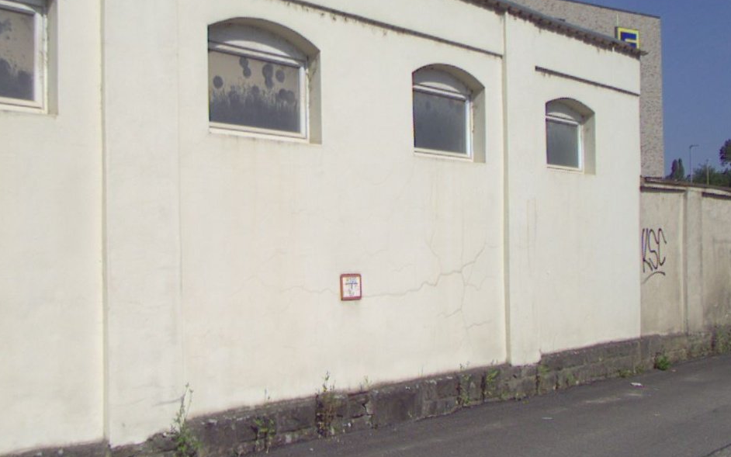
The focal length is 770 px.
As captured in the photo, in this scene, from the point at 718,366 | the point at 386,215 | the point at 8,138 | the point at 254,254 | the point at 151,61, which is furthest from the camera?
the point at 718,366

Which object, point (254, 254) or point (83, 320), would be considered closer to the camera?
point (83, 320)

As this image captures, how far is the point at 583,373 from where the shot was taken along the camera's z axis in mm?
9299

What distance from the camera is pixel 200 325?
5374 mm

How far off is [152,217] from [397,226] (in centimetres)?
266

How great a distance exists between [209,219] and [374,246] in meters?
1.81

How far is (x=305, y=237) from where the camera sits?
617cm

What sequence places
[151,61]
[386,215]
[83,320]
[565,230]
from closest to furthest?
[83,320], [151,61], [386,215], [565,230]

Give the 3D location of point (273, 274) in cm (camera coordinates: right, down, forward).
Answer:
(-71, 34, 593)

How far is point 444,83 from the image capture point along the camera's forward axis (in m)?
7.87

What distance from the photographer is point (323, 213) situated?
20.9 ft

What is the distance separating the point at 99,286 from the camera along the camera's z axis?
4.78 m

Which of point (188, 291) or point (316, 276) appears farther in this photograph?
point (316, 276)

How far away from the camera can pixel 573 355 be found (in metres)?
9.20

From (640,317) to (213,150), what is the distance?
23.1 ft

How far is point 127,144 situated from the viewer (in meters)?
4.91

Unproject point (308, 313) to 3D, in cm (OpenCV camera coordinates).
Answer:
(-46, 66, 618)

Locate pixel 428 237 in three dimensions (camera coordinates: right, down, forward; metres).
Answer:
(0.57, 0.09, 7.40)

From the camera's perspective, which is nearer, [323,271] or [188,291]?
[188,291]

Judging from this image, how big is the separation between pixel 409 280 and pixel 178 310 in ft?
8.50

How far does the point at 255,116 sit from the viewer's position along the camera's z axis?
6.06 m

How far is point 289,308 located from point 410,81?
246cm

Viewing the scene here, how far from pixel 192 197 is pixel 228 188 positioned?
329 mm
